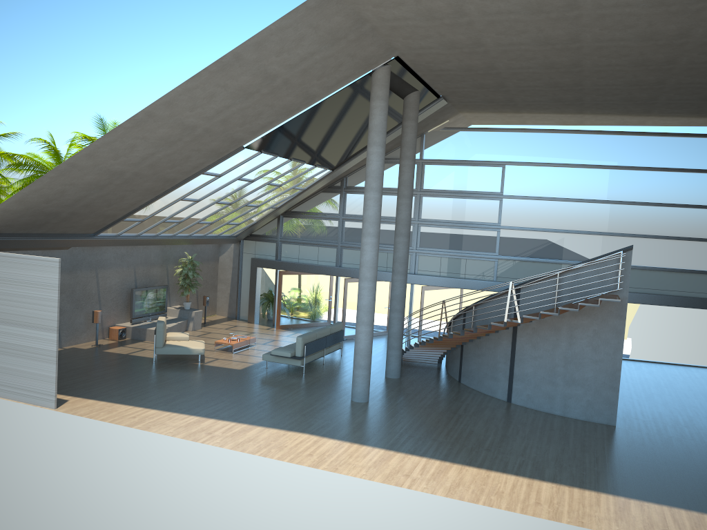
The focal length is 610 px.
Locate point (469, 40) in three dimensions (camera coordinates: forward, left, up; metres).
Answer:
(10.97, -2.09, 4.03)

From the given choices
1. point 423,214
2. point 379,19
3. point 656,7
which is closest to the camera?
point 656,7

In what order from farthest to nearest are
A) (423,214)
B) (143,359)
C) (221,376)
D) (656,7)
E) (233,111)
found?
(423,214) > (143,359) > (221,376) > (233,111) > (656,7)

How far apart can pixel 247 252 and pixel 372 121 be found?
1049 centimetres

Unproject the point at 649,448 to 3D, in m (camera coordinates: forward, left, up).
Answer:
(11.09, -5.36, -3.32)

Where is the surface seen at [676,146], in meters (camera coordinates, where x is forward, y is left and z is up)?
(16.81, -8.86, 3.25)

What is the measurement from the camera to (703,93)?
1378cm

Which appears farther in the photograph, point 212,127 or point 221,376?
point 221,376

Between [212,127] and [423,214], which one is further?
[423,214]

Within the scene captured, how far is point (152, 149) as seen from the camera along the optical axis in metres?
11.8

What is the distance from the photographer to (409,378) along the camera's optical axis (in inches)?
592

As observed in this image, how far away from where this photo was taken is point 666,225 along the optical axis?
55.6 feet

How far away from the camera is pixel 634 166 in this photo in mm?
16957

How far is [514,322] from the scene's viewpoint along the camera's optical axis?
12407 mm

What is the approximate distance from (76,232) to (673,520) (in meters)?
13.2

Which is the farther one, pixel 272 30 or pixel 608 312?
pixel 608 312

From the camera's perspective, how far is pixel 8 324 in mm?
11476

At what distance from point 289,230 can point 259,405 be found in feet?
30.9

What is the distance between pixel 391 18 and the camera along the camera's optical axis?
1005 cm

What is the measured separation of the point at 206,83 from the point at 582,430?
9.41 metres

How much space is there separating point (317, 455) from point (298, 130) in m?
7.34

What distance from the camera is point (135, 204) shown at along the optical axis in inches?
563

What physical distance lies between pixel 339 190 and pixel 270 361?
21.1ft
